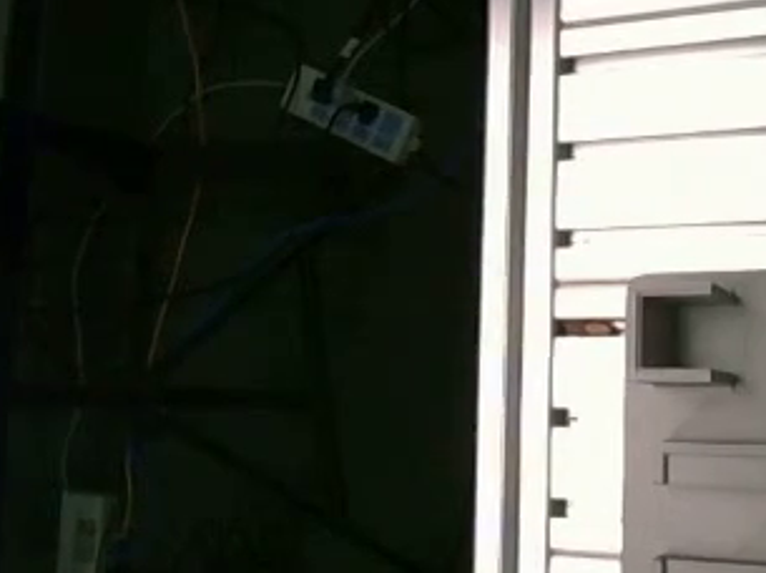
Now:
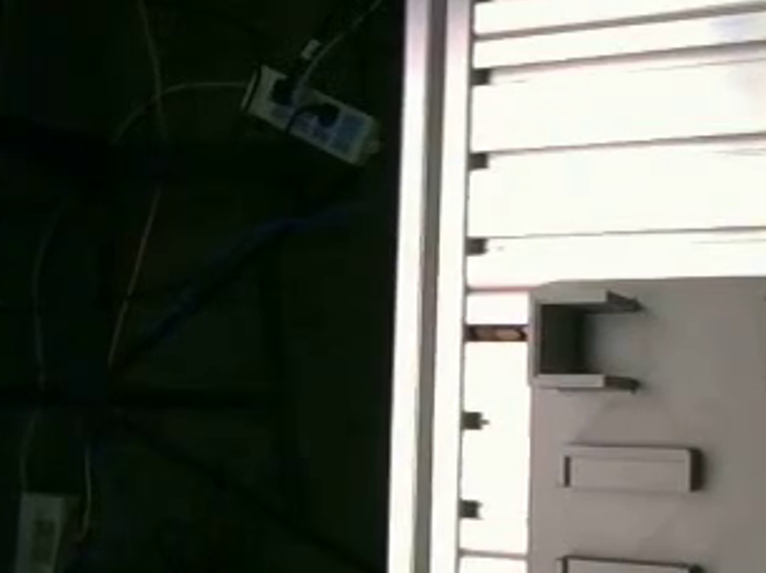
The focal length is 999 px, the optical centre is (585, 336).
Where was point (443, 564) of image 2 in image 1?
[532, 564]
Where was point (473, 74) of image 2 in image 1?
[559, 63]
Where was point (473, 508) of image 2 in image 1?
[561, 507]
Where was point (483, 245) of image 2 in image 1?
[569, 237]
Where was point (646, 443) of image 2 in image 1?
[748, 439]
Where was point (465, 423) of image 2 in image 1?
[554, 419]
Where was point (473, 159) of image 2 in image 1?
[560, 150]
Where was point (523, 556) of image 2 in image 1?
[617, 556]
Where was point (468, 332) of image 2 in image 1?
[556, 327]
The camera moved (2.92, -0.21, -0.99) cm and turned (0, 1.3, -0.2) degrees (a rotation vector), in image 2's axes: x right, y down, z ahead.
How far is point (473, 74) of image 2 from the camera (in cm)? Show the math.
Match in image 1: (559, 63)
Lens distortion: small
With the camera's turn undone = (559, 63) rotated by (0, -1.3, 0.2) degrees = (537, 63)
Shift in x = 537 - 473 = 64 px
Pixels from centre = 537 - 585 = -48 px
Depth = (focal length × move right - pixels from centre × move ahead) / shift = (999 × 2.92 - (-48) × (-0.99)) / 64 = (2917.08 - 47.52) / 64 = 2869.56 / 64 = 44.8 cm
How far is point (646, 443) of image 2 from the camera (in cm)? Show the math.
Match in image 1: (748, 439)
Lens distortion: small
With the camera's turn undone = (748, 439) rotated by (0, -1.3, 0.2) degrees = (724, 439)
Shift in x = 724 - 646 = 78 px
Pixels from centre = 724 - 585 = 139 px
Depth = (focal length × move right - pixels from centre × move ahead) / shift = (999 × 2.92 - 139 × (-0.99)) / 78 = (2917.08 - (-137.61)) / 78 = 3054.69 / 78 = 39.2 cm
